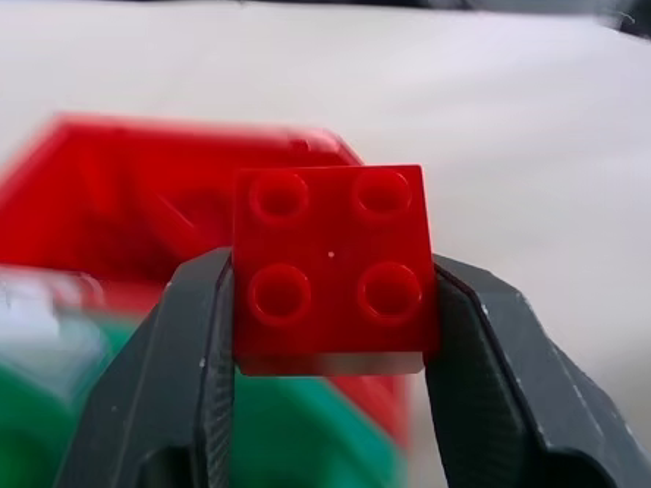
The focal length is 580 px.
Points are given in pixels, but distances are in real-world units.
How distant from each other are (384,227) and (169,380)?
44 mm

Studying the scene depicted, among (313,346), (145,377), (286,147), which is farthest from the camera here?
(286,147)

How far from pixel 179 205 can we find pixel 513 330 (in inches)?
8.83

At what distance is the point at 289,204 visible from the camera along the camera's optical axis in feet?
0.315

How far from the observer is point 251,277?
0.093 meters

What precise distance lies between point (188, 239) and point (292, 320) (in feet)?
0.620

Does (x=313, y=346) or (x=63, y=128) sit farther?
(x=63, y=128)

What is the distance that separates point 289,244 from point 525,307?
37mm

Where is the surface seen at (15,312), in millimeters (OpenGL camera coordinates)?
(-99, -22, -178)

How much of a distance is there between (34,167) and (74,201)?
0.093 ft

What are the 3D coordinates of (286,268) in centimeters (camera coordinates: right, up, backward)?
(-0.6, -0.4, -9.1)

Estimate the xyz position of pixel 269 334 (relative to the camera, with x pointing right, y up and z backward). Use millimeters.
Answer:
(-9, -14, -89)

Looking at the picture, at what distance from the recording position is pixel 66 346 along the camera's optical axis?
174 mm

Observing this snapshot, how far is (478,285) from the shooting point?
0.272ft

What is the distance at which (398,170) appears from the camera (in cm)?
9.8

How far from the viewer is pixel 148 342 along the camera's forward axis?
6.8cm

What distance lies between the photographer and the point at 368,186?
0.317 feet

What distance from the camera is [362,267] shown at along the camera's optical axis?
0.092 metres

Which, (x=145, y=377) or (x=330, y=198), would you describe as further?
(x=330, y=198)

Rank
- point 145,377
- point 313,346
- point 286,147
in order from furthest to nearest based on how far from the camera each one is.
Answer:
1. point 286,147
2. point 313,346
3. point 145,377

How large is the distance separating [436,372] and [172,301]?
1.65 inches

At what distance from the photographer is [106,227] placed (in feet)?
0.902
